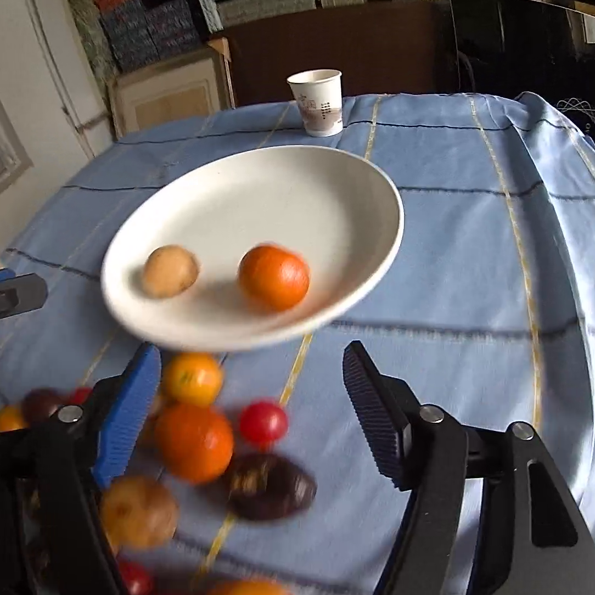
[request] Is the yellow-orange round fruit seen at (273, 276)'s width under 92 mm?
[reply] Yep
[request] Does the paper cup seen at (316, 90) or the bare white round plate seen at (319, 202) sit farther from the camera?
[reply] paper cup
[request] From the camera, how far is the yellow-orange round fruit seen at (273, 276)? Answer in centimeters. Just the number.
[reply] 20.3
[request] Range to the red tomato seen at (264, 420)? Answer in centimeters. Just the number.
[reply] 16.5
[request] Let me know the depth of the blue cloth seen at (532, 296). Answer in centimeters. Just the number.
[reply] 18.1
